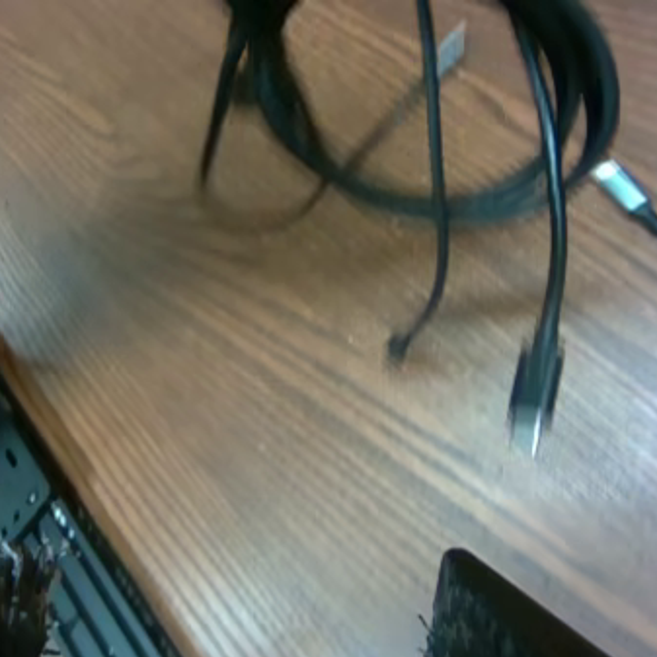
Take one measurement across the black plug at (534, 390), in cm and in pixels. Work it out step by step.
Physical span ≈ 5.3 cm
Opposite edges: (523, 449), (544, 344)
Apparent span = √((544 - 523)² + (449 - 344)²) = 107 px
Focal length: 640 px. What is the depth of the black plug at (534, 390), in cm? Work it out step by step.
Distance from the camera = focal length · physical span / apparent span = 640 · 5.3 / 107 = 31.7 cm
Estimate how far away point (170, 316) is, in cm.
43.6
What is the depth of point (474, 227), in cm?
34.8
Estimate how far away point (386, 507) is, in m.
0.339
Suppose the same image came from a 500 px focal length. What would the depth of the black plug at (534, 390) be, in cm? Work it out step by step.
Distance from the camera = focal length · physical span / apparent span = 500 · 5.3 / 107 = 24.8 cm
